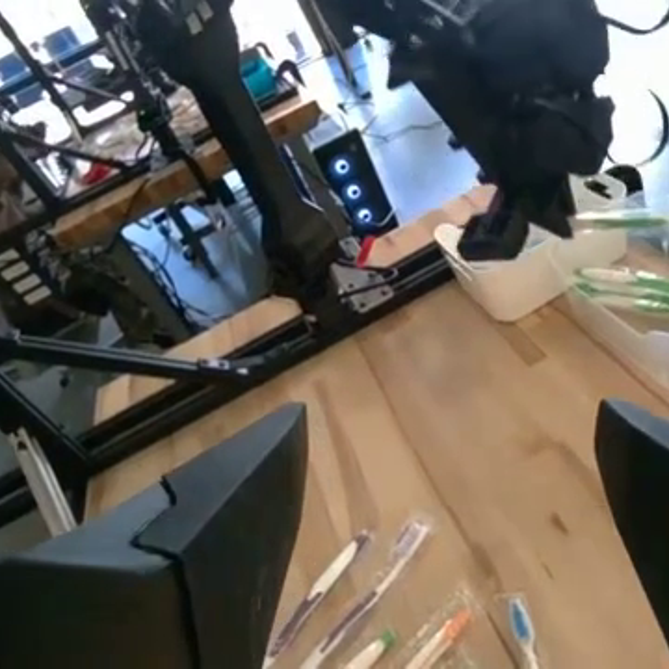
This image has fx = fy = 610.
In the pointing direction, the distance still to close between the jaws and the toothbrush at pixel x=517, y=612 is 0.25 metres.
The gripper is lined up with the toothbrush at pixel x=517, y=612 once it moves 0.07 metres to the right and 0.29 metres down.
